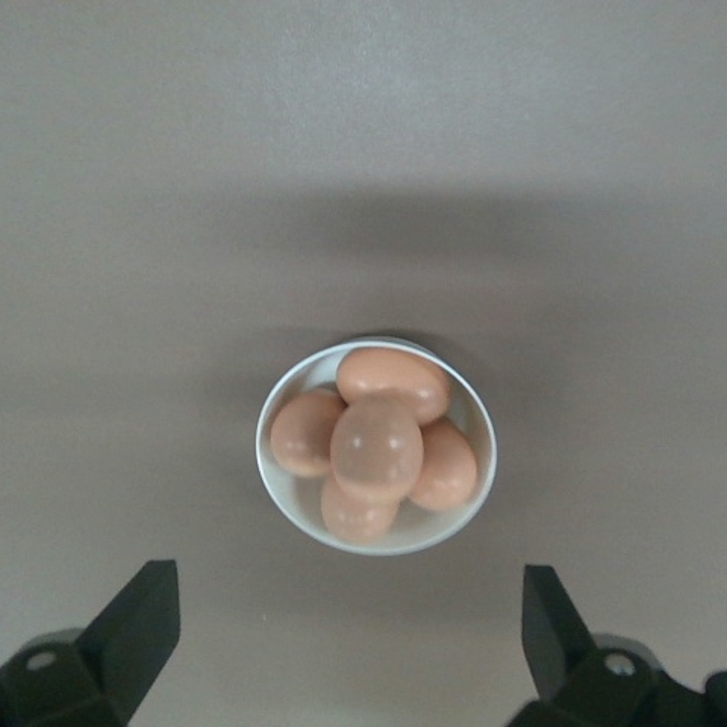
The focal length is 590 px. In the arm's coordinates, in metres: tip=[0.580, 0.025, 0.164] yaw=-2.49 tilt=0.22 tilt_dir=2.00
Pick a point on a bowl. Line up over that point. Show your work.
Bowl: pixel (418, 529)
Spot straight below the gripper: (380, 415)
Error right in the picture ≈ 0.017 m
Error up in the picture ≈ -0.075 m
Picture right, in the arm's axes = (cos(yaw), sin(yaw)) = (cos(-2.49), sin(-2.49)) = (-0.795, -0.606)
Picture up, in the arm's axes = (-sin(yaw), cos(yaw)) = (0.606, -0.795)
Move = error right · picture right + error up · picture up = 0.017 · (-0.795, -0.606) + (-0.075) · (0.606, -0.795) = (-0.059, 0.049) m
Goal = tip + move = (0.580, 0.025) + (-0.059, 0.049) = (0.521, 0.074) m
Length of the move = √((-0.059)² + 0.049²) = 0.077 m
Lined up before moving (within 0.02 m)? 0.077 ≥ 0.02, so no
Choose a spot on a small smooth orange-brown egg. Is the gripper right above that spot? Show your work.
Small smooth orange-brown egg: pixel (449, 470)
Spot straight below the gripper: (380, 415)
Error right in the picture ≈ 0.032 m
Error up in the picture ≈ -0.033 m
Picture right, in the arm's axes = (cos(yaw), sin(yaw)) = (cos(-2.49), sin(-2.49)) = (-0.795, -0.606)
Picture up, in the arm's axes = (-sin(yaw), cos(yaw)) = (0.606, -0.795)
Move = error right · picture right + error up · picture up = 0.032 · (-0.795, -0.606) + (-0.033) · (0.606, -0.795) = (-0.045, 0.007) m
Goal = tip + move = (0.580, 0.025) + (-0.045, 0.007) = (0.535, 0.032) m
Length of the move = √((-0.045)² + 0.007²) = 0.046 m
Lined up (within 0.02 m)? 0.046 ≥ 0.02, so no
